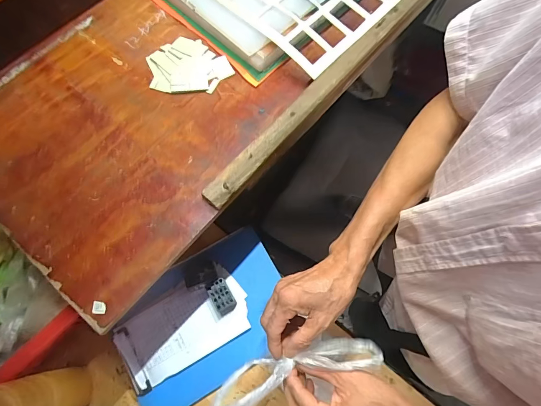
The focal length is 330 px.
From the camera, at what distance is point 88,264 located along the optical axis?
17.54 inches

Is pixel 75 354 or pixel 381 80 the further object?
pixel 381 80

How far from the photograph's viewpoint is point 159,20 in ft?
1.951

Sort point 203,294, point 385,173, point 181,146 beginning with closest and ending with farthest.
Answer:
point 385,173
point 181,146
point 203,294

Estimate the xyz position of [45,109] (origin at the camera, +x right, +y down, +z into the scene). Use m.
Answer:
(-0.356, -0.148, 0.527)

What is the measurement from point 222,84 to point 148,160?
6.83 inches

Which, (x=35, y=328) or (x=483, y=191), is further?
(x=35, y=328)

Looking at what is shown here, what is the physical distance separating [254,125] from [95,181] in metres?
0.251

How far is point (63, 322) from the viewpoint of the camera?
1.551 ft

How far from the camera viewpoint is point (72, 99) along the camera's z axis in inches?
21.04

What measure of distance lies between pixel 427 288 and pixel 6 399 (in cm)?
50.6

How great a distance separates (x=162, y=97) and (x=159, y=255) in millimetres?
255

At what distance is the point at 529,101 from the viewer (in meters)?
0.262

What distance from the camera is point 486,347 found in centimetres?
29.6

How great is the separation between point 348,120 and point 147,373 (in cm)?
147.6

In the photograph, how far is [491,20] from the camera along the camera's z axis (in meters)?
0.324

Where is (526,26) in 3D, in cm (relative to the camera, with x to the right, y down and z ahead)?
(21.4, -14.7, 27.7)

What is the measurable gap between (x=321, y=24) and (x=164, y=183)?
0.376 meters

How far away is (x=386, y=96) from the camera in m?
1.663

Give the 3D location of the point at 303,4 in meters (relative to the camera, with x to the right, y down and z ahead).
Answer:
(0.055, -0.331, 0.554)

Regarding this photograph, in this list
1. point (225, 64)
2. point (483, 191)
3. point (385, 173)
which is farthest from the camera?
point (225, 64)

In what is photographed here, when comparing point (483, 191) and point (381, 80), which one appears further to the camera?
point (381, 80)

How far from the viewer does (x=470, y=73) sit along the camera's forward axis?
346 mm
